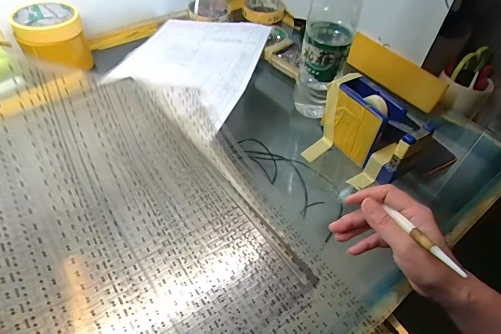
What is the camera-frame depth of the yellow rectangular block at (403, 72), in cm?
54.5
